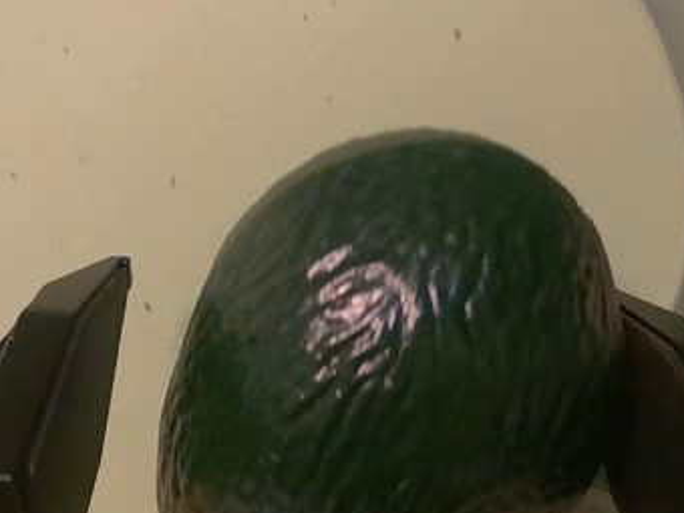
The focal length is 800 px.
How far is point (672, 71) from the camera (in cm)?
13.0
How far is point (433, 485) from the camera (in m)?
0.092
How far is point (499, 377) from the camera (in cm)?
9.1
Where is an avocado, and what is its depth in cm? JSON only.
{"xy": [393, 405], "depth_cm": 9.0}
